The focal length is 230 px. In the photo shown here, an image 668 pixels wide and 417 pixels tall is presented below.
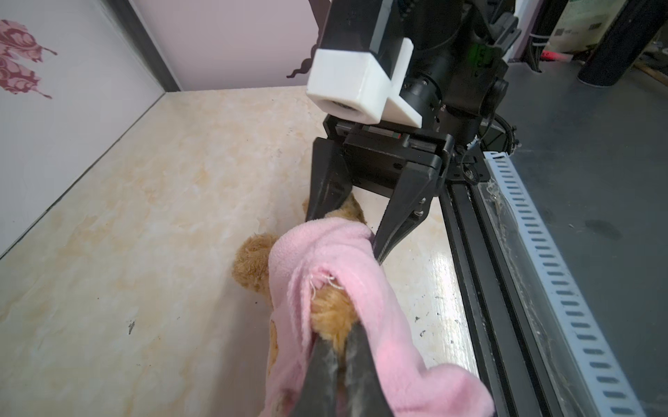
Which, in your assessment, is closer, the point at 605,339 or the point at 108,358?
the point at 605,339

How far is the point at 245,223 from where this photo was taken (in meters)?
0.376

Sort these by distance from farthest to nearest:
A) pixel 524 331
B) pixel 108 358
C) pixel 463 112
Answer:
pixel 463 112 → pixel 108 358 → pixel 524 331

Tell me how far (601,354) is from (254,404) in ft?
1.164

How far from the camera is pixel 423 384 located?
9.5 cm

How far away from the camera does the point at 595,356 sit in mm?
235

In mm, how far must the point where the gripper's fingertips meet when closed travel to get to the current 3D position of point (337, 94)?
96

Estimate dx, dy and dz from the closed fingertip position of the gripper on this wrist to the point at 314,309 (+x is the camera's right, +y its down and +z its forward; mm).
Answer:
(-7, -15, -14)

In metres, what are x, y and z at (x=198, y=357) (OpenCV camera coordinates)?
(-0.160, 0.172, 0.268)

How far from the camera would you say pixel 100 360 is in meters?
0.275

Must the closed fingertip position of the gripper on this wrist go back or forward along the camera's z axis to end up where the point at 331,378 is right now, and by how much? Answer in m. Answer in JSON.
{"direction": "back", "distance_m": 0.029}

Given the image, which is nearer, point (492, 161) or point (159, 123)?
point (492, 161)

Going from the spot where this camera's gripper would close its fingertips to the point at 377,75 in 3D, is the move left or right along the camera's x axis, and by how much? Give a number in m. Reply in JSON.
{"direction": "right", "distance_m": 0.019}

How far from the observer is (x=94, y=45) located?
0.560 m

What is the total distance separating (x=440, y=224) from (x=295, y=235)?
0.274m

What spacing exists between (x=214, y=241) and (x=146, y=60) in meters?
0.648

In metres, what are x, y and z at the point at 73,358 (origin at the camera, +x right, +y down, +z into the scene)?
(-0.316, 0.179, 0.279)

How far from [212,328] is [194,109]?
21.47 inches

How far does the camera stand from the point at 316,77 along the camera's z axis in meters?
0.110

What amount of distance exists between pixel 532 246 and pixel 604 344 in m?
0.109

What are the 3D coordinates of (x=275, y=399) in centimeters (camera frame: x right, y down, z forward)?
(-2.3, 6.9, 8.5)

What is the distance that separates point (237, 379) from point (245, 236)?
0.565 feet

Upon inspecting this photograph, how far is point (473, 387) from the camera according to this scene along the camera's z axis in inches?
3.87

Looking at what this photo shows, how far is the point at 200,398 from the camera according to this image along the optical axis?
24.5 cm

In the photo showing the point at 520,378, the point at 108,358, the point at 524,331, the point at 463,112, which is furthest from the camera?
the point at 463,112

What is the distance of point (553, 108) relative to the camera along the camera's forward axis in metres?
0.476

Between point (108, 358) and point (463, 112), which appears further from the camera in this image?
point (463, 112)
